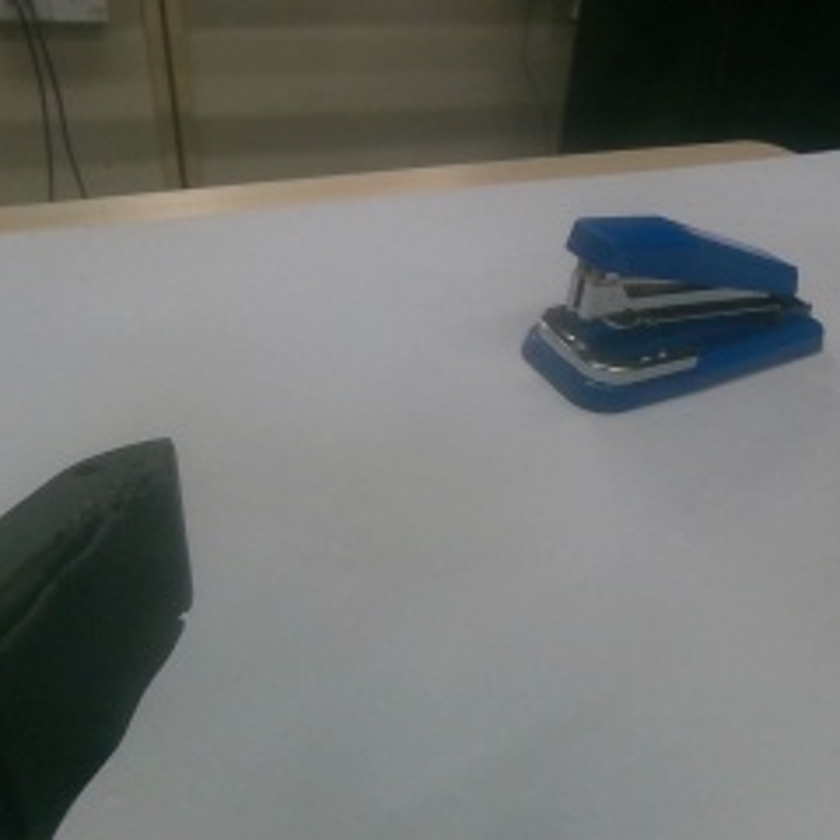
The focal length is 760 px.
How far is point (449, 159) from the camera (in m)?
1.75
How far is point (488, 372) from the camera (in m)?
0.30
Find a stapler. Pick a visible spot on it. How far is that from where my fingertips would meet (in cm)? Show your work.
Where the fingertips would meet: at (523, 470), depth ≈ 11.4 cm
Stapler: at (684, 316), depth ≈ 29.9 cm
Forward = object depth − fingertip depth = 29.9 − 11.4 = 18.5 cm
Right of the fingertips ≈ 7.9 cm
Down from the fingertips ≈ -4.8 cm
Straight-line distance = √(forward² + right² + down²) = √(18.5² + 7.9² + (-4.8)²) = 20.7 cm
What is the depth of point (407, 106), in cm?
162.7
